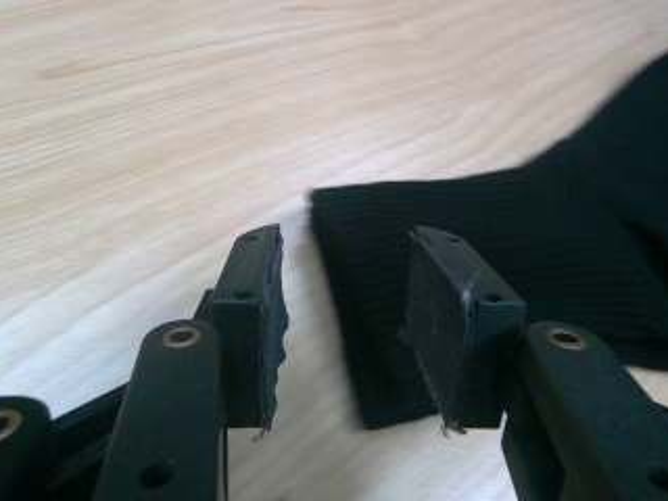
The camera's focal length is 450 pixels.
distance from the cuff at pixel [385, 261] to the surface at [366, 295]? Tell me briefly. 0.013 m or so.
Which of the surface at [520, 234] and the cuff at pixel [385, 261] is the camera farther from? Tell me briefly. The surface at [520, 234], by depth.
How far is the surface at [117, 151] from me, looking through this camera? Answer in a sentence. That's 0.161 m.
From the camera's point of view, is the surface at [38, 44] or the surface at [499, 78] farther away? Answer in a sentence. The surface at [499, 78] sits farther back.
